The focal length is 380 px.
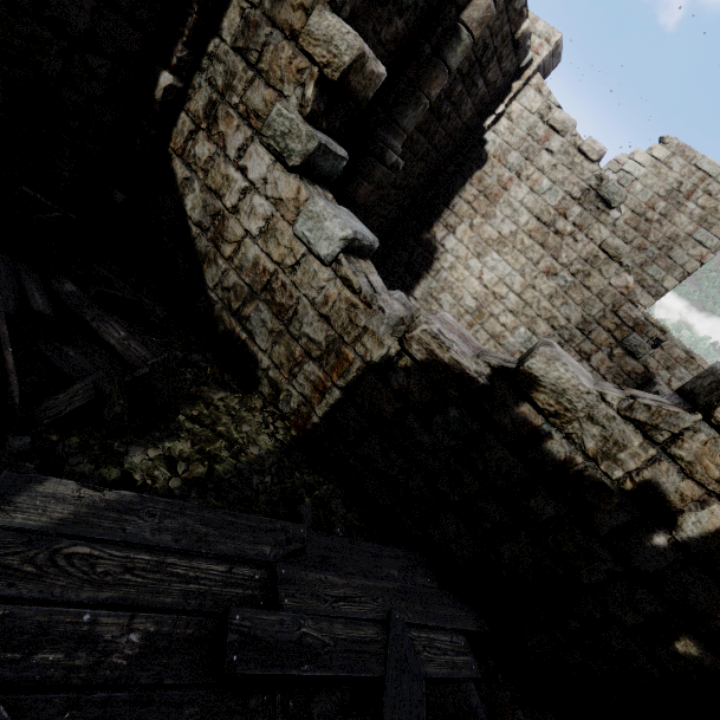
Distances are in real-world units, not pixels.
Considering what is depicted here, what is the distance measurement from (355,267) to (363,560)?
3.09 meters

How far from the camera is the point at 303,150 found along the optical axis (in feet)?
13.7

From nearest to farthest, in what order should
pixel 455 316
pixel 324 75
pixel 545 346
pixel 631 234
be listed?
pixel 545 346 < pixel 324 75 < pixel 455 316 < pixel 631 234

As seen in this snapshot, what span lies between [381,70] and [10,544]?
17.8 ft

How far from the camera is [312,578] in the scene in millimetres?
3154

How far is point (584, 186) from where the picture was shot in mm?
10901

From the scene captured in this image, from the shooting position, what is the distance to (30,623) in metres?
1.98

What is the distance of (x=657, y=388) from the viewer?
32.1 feet

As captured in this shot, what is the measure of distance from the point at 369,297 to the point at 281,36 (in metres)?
3.00

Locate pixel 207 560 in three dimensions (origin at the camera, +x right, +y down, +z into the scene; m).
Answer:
(-1.15, 1.51, 2.79)

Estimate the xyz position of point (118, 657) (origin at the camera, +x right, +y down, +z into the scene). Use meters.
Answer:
(-1.37, 1.69, 2.09)

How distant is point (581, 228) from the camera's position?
36.3ft

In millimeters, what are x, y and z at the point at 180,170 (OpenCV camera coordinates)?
(-2399, -2517, 5041)

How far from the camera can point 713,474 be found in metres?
3.14

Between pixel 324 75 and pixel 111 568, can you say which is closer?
pixel 111 568

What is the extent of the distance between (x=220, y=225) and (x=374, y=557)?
14.3 feet

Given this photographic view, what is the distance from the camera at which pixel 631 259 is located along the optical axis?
1454cm

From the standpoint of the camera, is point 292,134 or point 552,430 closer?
point 552,430

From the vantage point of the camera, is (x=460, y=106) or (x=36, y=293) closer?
(x=36, y=293)

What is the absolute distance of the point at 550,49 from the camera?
10.6 metres

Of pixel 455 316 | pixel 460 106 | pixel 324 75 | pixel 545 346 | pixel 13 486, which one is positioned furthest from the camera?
pixel 455 316

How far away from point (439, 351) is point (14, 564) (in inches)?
139

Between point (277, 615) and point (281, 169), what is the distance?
4.39 metres
